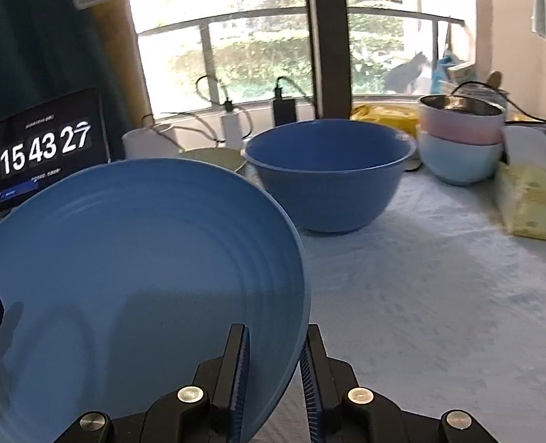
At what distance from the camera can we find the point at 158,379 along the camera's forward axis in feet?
0.395

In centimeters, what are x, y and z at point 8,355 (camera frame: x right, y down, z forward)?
(-14.1, 6.7, 11.8)

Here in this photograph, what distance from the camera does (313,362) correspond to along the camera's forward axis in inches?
3.55

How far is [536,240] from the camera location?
10.09 inches

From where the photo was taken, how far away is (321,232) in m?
0.298

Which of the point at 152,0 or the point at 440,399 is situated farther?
the point at 152,0

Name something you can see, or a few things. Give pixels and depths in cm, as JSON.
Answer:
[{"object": "worktop", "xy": [461, 303], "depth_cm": 21.3}]

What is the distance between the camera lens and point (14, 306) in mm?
138

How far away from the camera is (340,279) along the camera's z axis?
256 millimetres

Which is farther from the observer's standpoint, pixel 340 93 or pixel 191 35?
pixel 191 35

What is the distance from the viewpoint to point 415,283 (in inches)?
9.42

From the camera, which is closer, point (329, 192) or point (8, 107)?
point (329, 192)

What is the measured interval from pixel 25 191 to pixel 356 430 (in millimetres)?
595

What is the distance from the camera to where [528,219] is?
0.826ft

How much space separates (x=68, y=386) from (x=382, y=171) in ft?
0.805

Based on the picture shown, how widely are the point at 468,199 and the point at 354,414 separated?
13.92 inches

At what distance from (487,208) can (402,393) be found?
262 millimetres

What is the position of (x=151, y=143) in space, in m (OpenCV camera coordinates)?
(-0.192, -0.126, 0.481)
